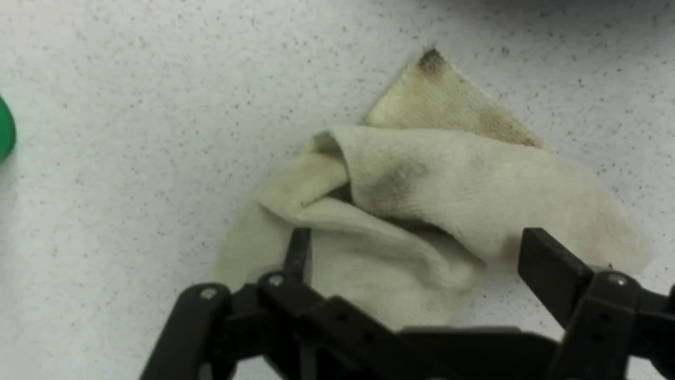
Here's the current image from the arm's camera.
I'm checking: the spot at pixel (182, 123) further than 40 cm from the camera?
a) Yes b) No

b

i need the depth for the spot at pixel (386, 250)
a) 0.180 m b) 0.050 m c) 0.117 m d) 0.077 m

a

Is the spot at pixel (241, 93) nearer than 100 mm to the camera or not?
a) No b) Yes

a

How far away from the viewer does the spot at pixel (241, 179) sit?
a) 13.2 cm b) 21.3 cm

b

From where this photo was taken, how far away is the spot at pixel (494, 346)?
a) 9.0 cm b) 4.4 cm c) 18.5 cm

a

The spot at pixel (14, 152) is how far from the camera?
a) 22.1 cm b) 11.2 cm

a

